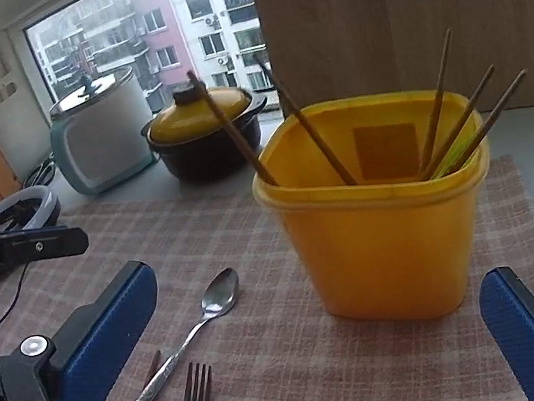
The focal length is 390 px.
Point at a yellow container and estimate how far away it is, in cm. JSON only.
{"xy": [376, 243], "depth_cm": 22.3}
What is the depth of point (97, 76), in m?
0.751
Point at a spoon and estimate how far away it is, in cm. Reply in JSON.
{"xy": [220, 294], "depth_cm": 33.7}
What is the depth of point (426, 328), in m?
0.269
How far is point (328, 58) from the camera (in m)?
0.523
